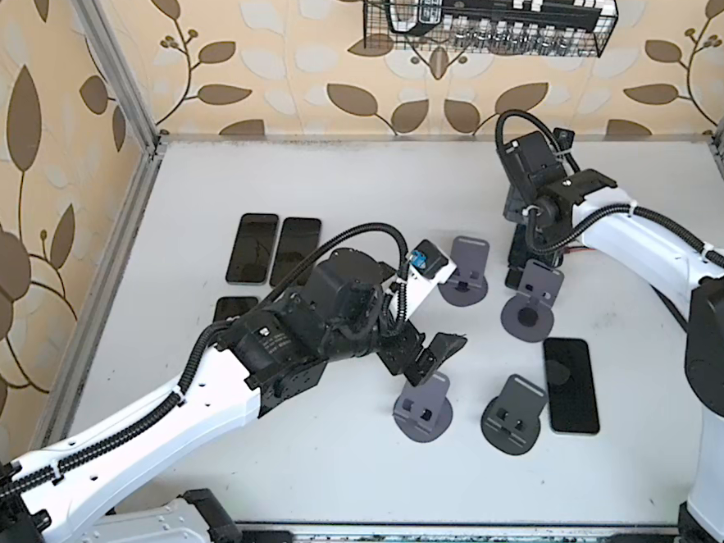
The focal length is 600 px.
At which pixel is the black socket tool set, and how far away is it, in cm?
(420, 0), 86.2 cm
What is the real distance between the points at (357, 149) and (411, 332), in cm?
63.0
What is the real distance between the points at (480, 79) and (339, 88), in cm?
27.5
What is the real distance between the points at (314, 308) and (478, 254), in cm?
43.1
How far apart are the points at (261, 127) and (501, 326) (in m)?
0.637
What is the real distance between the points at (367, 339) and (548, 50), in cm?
52.8
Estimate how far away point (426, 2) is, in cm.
86.2
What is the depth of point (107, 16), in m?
1.064
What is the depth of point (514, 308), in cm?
98.4
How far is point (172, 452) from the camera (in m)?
0.476
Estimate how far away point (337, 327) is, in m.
0.605
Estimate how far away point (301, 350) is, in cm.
56.0
